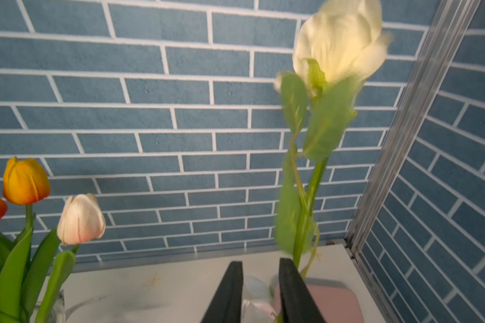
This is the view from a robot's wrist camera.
Q1. how much to nudge the hand left or right for the pink tulip
[inches] Return JSON. Count right as positive.
A1. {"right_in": -6.6}

Q2. What is the forward (approach-axis) distance from the jaw tips to the pink tulip, in inches? Return JSON.
A2. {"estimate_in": 2.9}

